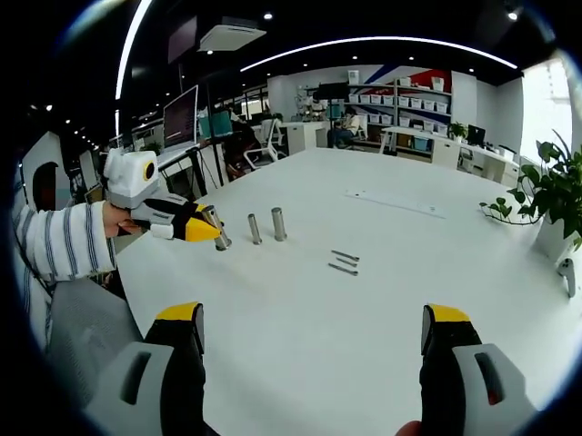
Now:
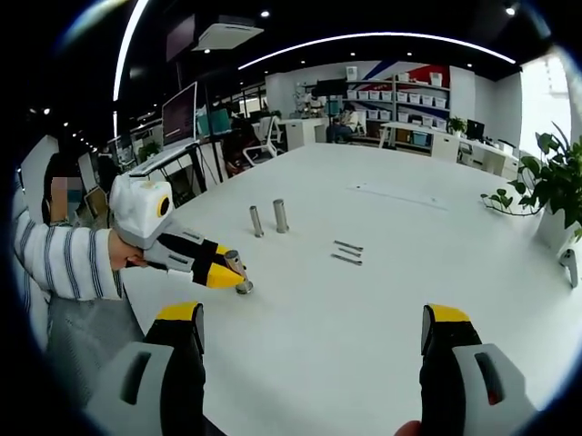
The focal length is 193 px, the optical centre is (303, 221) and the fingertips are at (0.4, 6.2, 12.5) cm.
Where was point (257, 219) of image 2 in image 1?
[256, 227]
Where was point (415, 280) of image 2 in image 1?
[410, 289]
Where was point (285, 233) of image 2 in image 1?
[284, 241]
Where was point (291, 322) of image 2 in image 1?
[289, 327]
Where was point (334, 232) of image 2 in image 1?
[331, 239]
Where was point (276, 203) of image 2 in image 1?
[275, 212]
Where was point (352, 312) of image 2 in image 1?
[347, 321]
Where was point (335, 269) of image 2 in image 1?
[332, 279]
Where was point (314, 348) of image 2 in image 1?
[310, 353]
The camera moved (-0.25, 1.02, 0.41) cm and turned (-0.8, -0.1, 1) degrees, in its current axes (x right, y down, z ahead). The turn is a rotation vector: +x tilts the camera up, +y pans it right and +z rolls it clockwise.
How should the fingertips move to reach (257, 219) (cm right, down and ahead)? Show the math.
Same point in image 1: (256, 227)
Lens distortion: small
Corrected for the turn = (256, 227) rotated by (0.8, 0.1, -1) degrees = (256, 225)
Disparity in y = 225 - 219 = 6 px, too small to triangulate
Estimated depth: about 35.3 cm
Right of the camera = (x - centre x) * depth / focal length = (257 - 303) * 35.3 / 193 = -8.4 cm
Down from the camera = (y - centre y) * depth / focal length = (219 - 221) * 35.3 / 193 = -0.4 cm
Offset = (right, down, depth) - fingertips = (-8.4, -0.4, 35.3) - (0.4, 6.2, 12.5) = (-8.8, -6.6, 22.8) cm
Between the fingers? no
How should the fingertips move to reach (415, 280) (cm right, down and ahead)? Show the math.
Same point in image 1: (410, 289)
Lens distortion: too large to triangulate
Estimated depth: about 24.2 cm
Right of the camera: about 16.6 cm
Down from the camera: about 8.7 cm
Offset = (right, down, depth) - fingertips = (16.6, 8.7, 24.2) - (0.4, 6.2, 12.5) = (16.2, 2.5, 11.7) cm
Between the fingers? no
